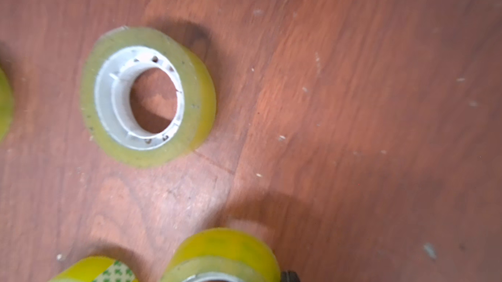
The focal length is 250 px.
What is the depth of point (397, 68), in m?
0.095
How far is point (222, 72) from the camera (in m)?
0.103
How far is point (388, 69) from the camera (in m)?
0.095
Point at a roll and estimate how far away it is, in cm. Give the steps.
Location: (129, 51)
Opposite edges: (116, 159), (175, 41)
Span in pixels = √((175 − 116)² + (159 − 41)²) = 132 px
Physical span ≈ 4.7 cm
Distance = focal length × physical span ÷ span in pixels = 250 × 4.7 ÷ 132 = 8.9 cm
